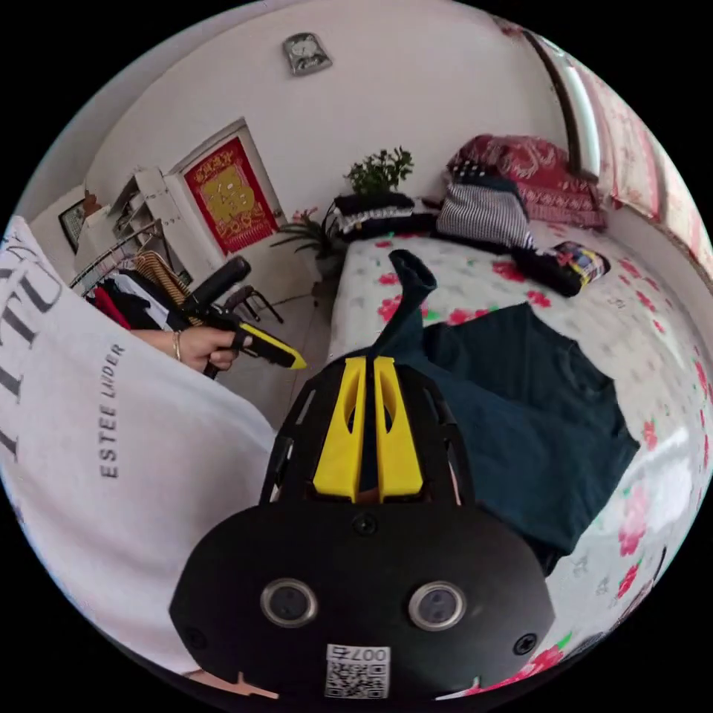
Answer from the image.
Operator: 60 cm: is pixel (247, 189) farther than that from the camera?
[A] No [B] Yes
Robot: [B]
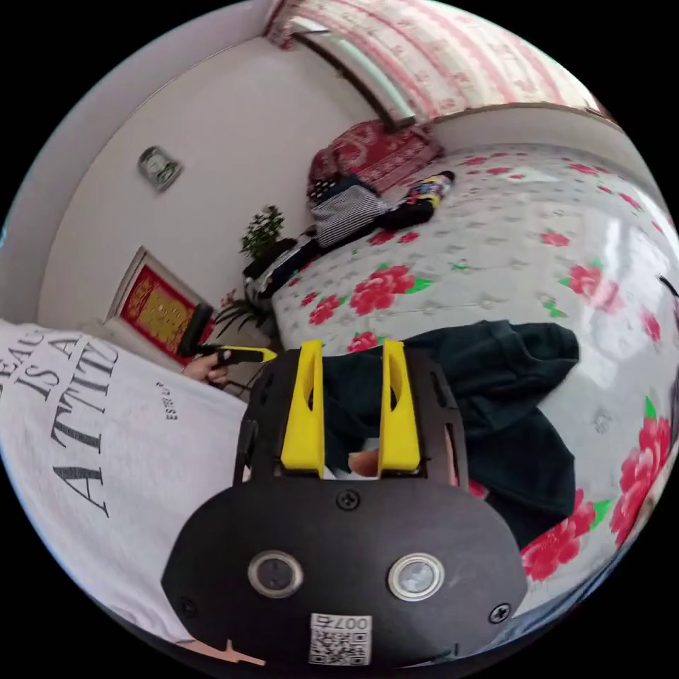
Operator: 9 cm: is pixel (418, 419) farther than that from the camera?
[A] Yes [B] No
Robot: [B]
